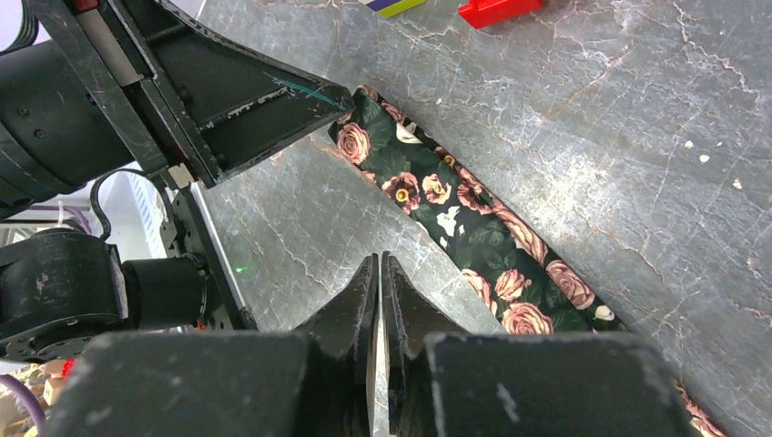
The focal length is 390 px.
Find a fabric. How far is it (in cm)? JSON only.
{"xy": [537, 296], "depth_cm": 17.1}
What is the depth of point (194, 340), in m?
0.03
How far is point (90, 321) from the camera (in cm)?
26.5
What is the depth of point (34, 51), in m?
0.15
